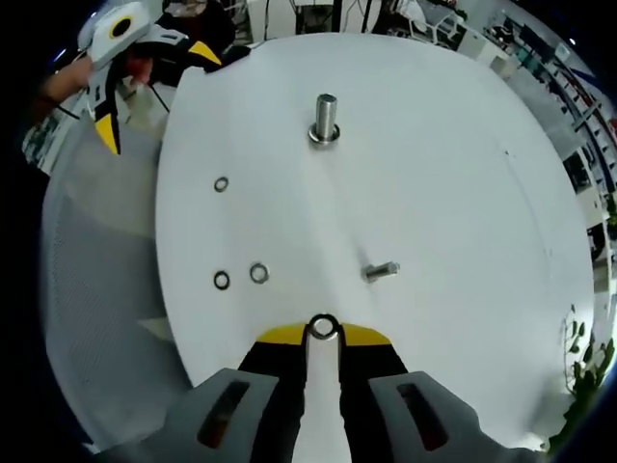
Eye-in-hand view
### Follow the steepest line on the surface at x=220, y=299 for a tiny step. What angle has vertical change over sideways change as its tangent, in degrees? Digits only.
0

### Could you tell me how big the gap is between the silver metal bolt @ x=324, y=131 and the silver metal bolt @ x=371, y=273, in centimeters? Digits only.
13.1

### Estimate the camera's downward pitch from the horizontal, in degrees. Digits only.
73

